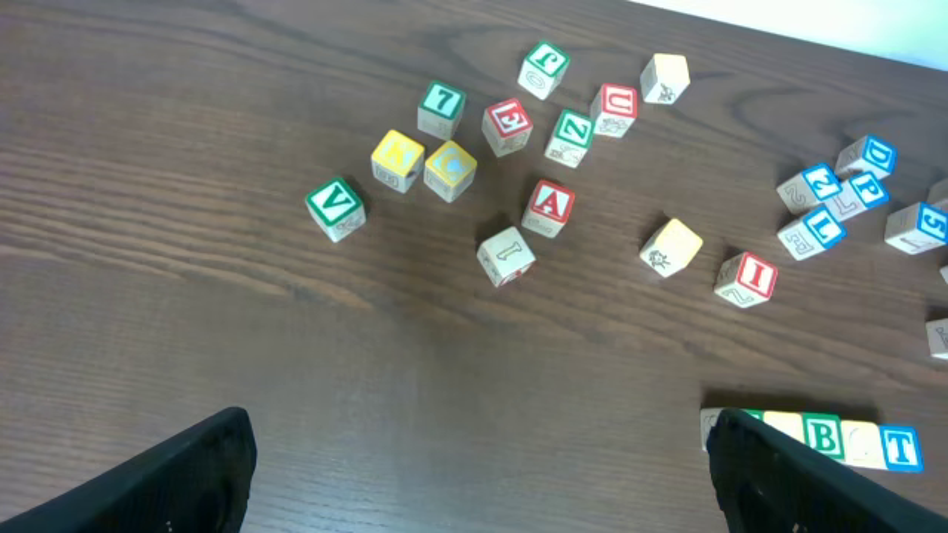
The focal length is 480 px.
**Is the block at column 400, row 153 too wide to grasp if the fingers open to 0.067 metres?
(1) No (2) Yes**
1

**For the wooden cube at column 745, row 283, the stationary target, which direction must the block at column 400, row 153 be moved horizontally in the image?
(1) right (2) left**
1

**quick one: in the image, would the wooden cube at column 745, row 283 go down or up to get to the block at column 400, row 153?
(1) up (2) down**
1

